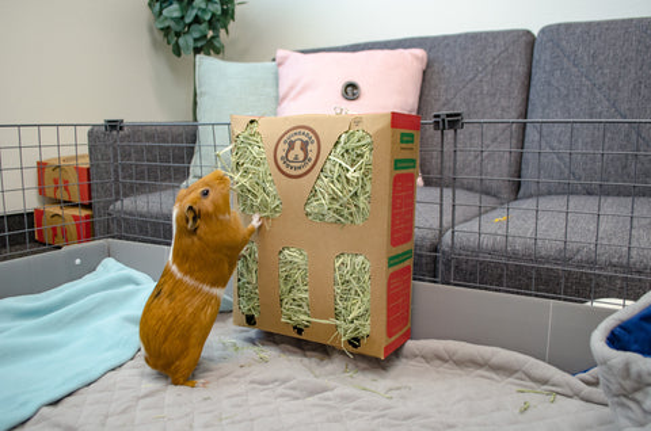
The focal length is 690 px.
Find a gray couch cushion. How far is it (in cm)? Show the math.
Position in the image: (475, 95)
Edge pixels: (459, 35), (491, 193)
Size in pixels = sqrt((491 - 459)^2 + (193 - 35)^2) = 161 px
Real size ≈ 48.6 cm
Depth = focal length * real size / size in pixels = 690 * 48.6 / 161 = 208.3 cm
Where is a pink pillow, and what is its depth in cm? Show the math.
Position in the image: (350, 81)
Edge pixels: (278, 84), (422, 77)
Size in pixels = sqrt((422 - 278)^2 + (84 - 77)^2) = 144 px
Real size ≈ 43.1 cm
Depth = focal length * real size / size in pixels = 690 * 43.1 / 144 = 206.5 cm
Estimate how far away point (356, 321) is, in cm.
142.7
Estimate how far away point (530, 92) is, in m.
2.061
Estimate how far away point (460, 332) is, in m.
1.513
